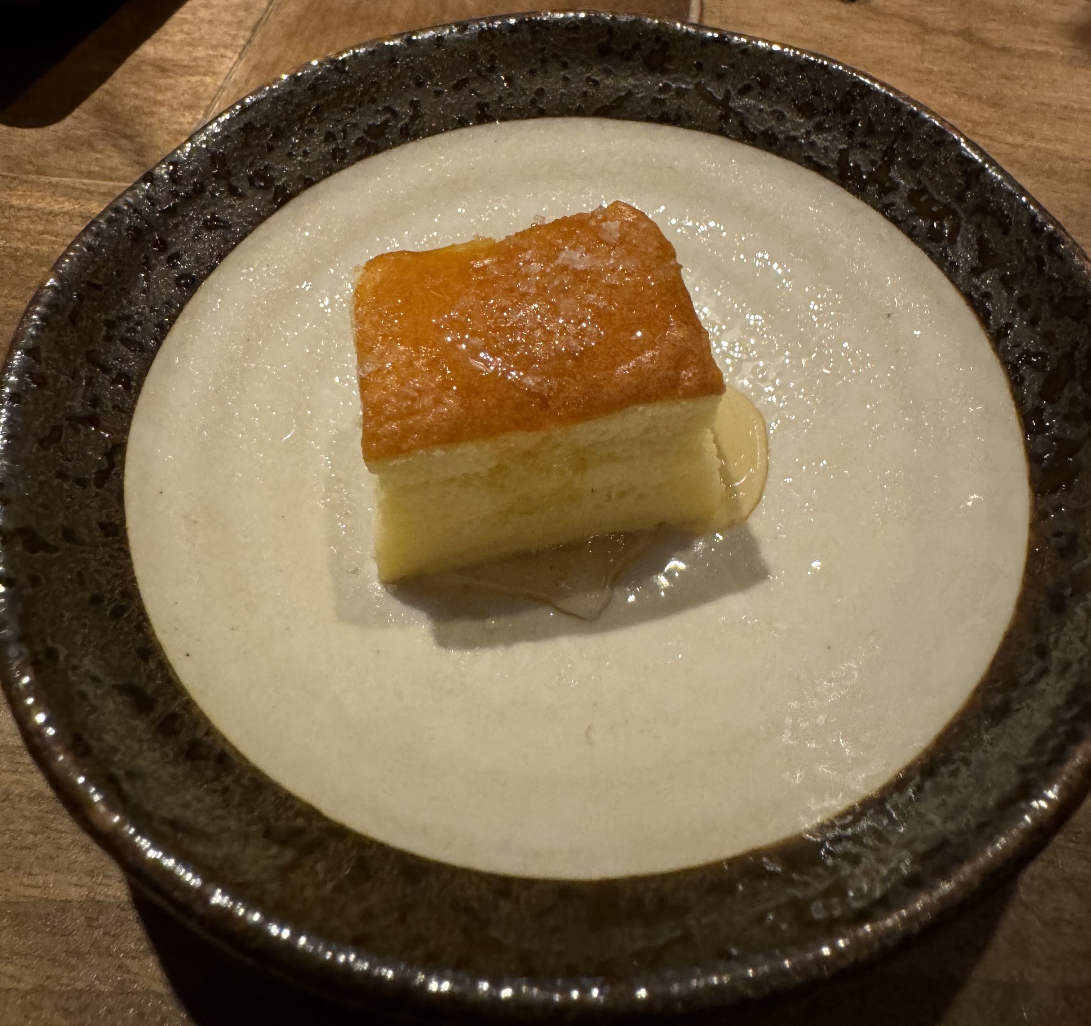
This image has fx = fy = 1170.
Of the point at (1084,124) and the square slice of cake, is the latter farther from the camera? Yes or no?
No
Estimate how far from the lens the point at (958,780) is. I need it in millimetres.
About 140 millimeters
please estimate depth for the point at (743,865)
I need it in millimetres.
About 137 millimeters
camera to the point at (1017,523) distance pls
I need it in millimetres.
About 160 millimeters
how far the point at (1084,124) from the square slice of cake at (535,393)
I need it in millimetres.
About 135 millimeters
